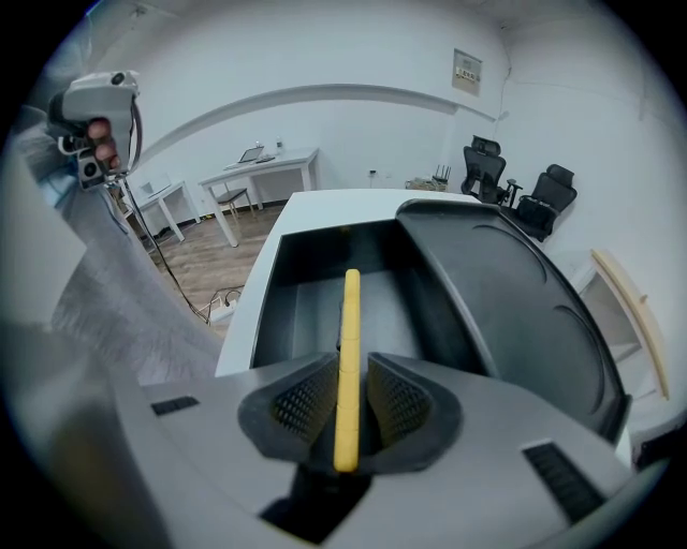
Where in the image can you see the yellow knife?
(350, 305)

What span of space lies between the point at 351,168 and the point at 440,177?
3.970ft

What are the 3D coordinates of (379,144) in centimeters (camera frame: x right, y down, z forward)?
(37.6, -156.3, 165.3)

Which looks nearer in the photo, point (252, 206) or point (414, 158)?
point (414, 158)

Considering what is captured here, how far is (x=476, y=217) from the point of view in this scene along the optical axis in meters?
0.139

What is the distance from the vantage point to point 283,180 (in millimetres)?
1873

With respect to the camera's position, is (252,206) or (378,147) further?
(252,206)

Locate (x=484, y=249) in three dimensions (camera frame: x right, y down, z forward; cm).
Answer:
(11.1, -1.9, 10.9)

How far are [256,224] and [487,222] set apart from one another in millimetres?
2129

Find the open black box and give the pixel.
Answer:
(275, 312)

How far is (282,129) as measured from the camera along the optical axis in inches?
55.91

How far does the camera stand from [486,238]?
0.387 ft

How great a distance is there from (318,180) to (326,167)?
0.197 m

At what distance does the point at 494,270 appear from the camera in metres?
0.094

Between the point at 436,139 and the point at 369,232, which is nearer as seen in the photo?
the point at 369,232

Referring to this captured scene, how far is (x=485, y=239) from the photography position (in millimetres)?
117

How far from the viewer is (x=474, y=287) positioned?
0.086 m

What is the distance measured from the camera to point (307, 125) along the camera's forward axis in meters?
1.437

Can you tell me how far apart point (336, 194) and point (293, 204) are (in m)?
0.110
